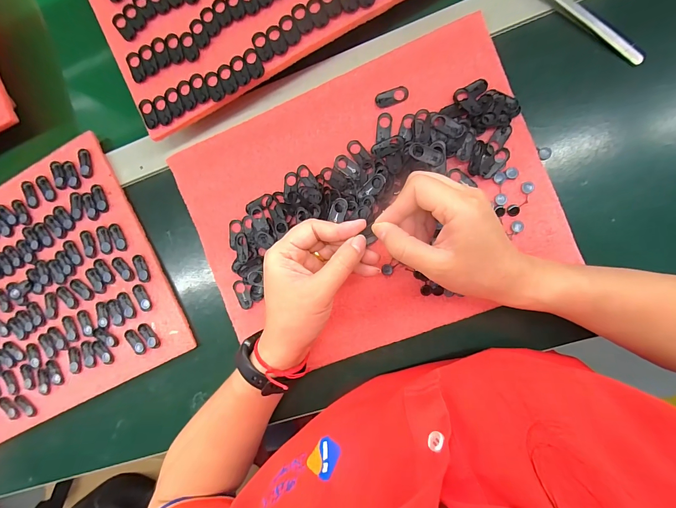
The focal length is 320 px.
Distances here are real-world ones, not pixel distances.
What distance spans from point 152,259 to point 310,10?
0.297 meters

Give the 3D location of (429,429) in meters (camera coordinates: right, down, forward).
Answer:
(0.060, 0.115, 0.207)

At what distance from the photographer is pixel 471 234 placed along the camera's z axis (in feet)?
0.701

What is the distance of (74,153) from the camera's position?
0.353m

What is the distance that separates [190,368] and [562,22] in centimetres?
51.2

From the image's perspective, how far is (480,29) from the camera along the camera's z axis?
296 mm

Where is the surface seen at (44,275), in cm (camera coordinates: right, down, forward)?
(-33.8, 2.5, 36.5)

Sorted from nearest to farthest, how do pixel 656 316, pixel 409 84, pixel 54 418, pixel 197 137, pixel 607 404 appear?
pixel 607 404 < pixel 656 316 < pixel 409 84 < pixel 197 137 < pixel 54 418

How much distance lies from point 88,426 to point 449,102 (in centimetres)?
53.2

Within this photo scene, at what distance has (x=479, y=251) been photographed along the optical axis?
216mm

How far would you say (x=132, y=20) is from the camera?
31.5cm

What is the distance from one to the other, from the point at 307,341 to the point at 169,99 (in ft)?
0.867

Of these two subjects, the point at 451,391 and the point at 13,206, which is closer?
the point at 451,391

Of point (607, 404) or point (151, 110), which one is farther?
point (151, 110)

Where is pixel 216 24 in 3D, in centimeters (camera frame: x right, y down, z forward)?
(-11.6, -22.1, 30.4)

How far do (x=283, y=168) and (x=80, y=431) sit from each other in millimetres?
390

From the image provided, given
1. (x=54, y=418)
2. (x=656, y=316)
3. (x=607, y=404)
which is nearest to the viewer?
(x=607, y=404)

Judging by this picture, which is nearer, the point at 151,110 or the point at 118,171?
the point at 151,110

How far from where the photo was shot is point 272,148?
12.78 inches

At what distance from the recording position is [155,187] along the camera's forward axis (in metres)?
0.351

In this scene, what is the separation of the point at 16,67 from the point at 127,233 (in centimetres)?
24.7

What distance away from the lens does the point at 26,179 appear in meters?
0.359

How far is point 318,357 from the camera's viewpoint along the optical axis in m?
0.324
